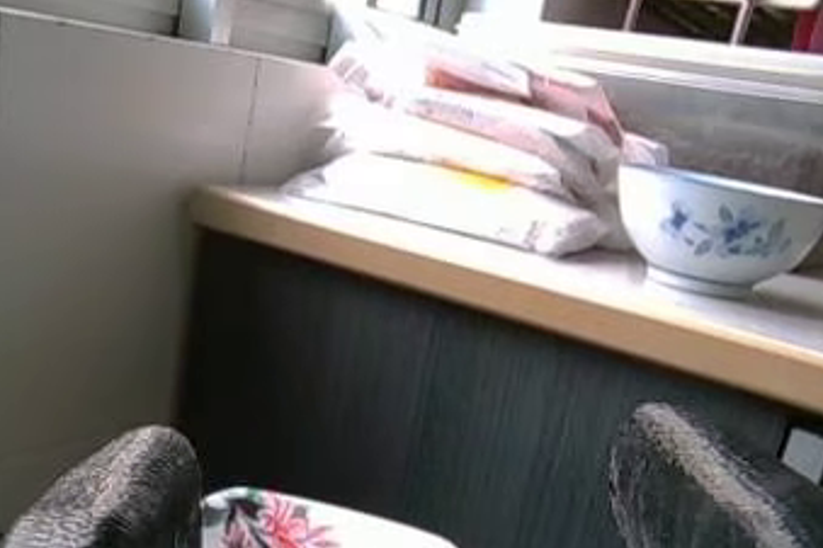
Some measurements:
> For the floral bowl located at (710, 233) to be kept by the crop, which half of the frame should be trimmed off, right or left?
Left.
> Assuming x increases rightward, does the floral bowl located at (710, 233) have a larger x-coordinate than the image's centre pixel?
Yes.
